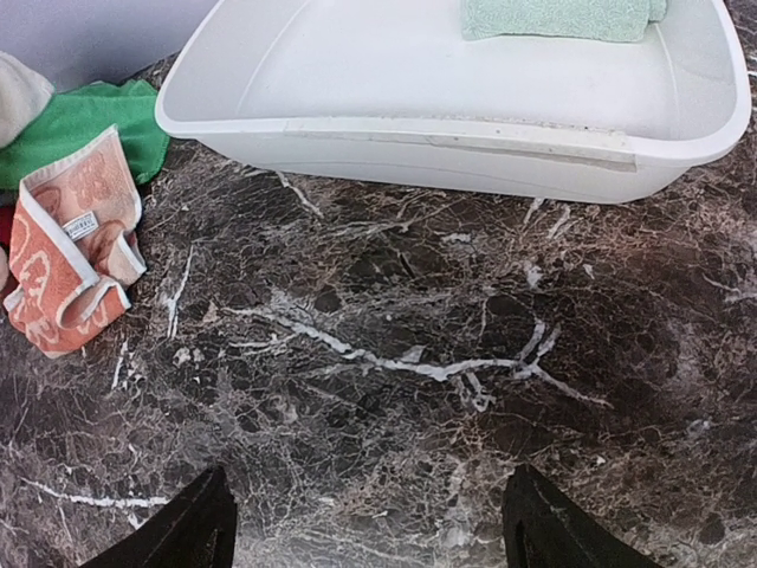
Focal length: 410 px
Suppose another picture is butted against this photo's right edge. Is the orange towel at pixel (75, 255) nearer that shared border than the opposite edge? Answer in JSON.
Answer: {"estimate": "no"}
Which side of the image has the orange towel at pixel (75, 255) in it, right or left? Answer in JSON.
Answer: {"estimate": "left"}
